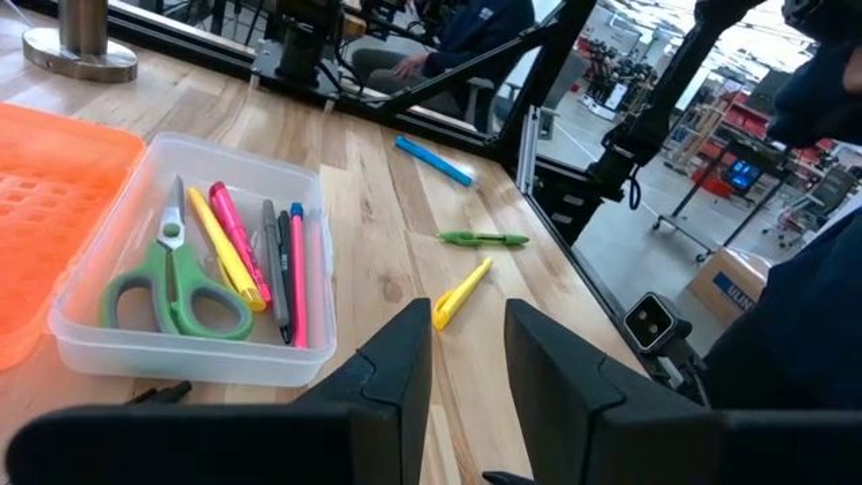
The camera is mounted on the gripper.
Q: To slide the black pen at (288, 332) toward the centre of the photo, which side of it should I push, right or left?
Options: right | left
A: left
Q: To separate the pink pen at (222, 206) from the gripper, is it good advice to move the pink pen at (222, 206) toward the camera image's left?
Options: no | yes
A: yes
